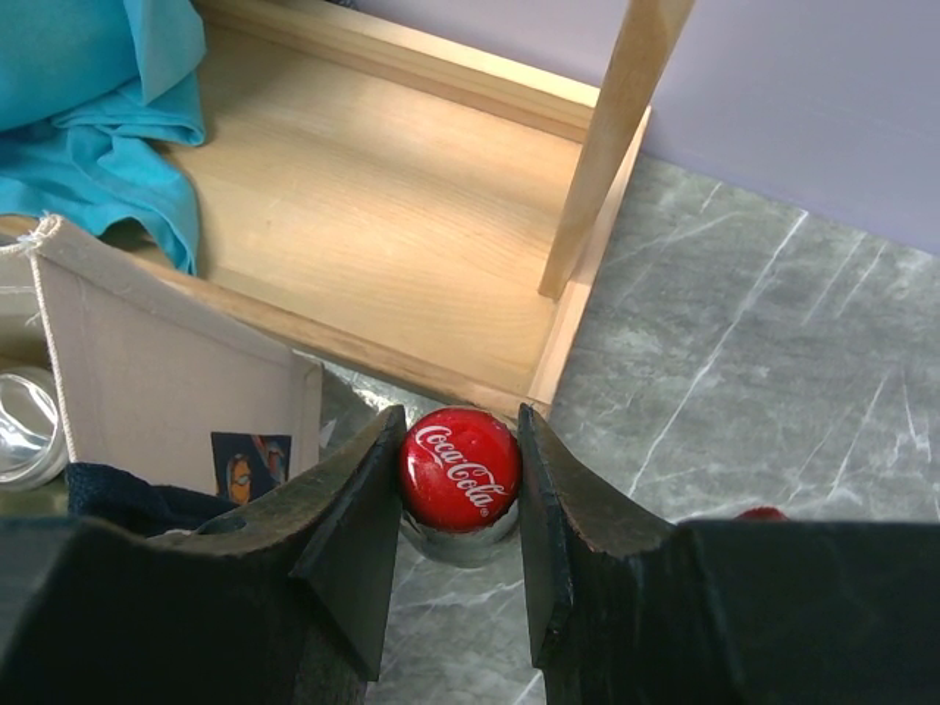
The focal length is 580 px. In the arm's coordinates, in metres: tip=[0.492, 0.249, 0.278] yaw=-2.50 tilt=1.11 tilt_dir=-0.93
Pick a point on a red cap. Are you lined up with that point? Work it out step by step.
Red cap: at (461, 469)
Spot straight below the gripper: (460, 421)
Error right in the picture ~ 0.001 m
Error up in the picture ~ -0.013 m
Picture right, in the arm's axes = (cos(yaw), sin(yaw)) = (cos(-2.50), sin(-2.50)) = (-0.801, -0.598)
Picture up, in the arm's axes = (-sin(yaw), cos(yaw)) = (0.598, -0.801)
Move = error right * picture right + error up * picture up = 0.001 * (-0.801, -0.598) + (-0.013) * (0.598, -0.801) = (-0.009, 0.010) m
New position = tip + move = (0.492, 0.249) + (-0.009, 0.010) = (0.483, 0.259) m
Distance to move = sqrt((-0.009)**2 + 0.010**2) = 0.013 m
Lined up (within 0.02 m)? 0.013 < 0.02, so yes
